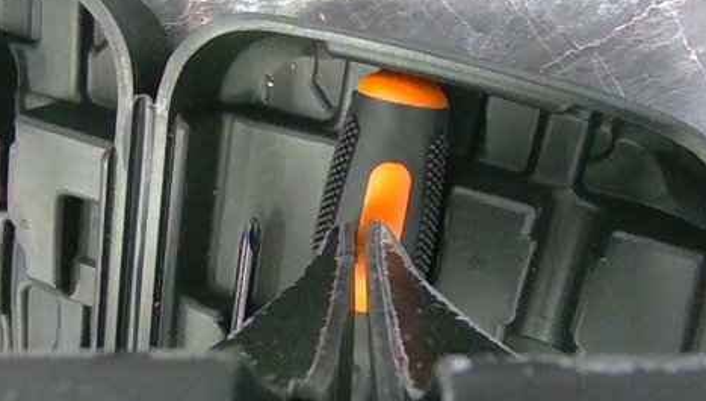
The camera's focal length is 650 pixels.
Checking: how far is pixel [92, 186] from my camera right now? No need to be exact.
Maybe 0.19 m.

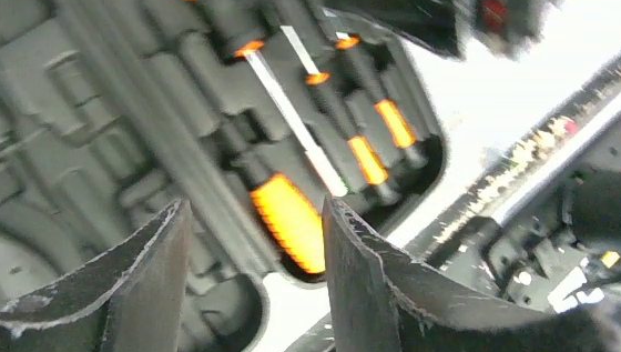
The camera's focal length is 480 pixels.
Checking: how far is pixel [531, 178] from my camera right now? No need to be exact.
Maybe 0.40 m.

